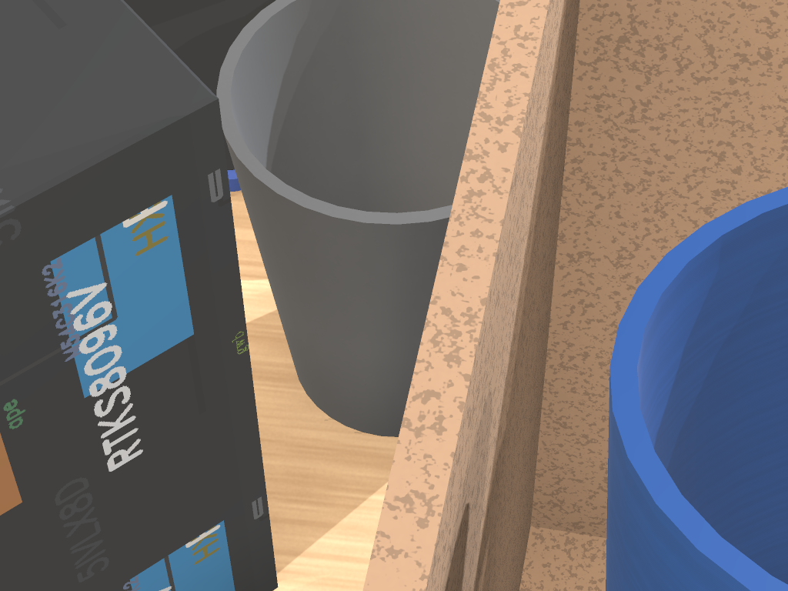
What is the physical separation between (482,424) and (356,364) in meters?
0.20

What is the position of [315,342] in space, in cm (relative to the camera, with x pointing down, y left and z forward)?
(1.1, 1.8, 42.6)

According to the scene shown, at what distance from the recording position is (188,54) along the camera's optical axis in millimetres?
523

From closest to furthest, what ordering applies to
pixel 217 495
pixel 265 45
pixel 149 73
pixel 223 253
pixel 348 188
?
pixel 149 73 < pixel 223 253 < pixel 217 495 < pixel 265 45 < pixel 348 188

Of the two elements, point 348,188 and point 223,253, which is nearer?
point 223,253

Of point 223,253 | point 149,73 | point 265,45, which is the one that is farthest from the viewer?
point 265,45

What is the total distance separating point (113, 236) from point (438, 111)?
0.15 meters

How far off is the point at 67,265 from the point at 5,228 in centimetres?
1.8

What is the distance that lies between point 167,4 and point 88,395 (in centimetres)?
22.9

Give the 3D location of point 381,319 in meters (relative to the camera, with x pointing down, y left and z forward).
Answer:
(0.005, 0.003, 0.405)

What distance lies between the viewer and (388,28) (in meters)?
0.43

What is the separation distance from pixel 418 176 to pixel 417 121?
18mm

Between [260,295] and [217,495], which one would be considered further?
[260,295]

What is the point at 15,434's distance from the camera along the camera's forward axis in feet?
1.07

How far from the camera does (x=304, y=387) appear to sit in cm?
46.0

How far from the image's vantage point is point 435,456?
7.46 inches

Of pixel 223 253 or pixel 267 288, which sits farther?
pixel 267 288

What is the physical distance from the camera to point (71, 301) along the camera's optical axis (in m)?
0.31

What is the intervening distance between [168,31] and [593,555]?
7.90 inches

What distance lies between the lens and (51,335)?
0.31m

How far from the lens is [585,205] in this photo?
1.122 feet

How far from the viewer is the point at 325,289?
1.315ft

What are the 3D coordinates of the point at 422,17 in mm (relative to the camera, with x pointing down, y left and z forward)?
(-63, -7, 424)
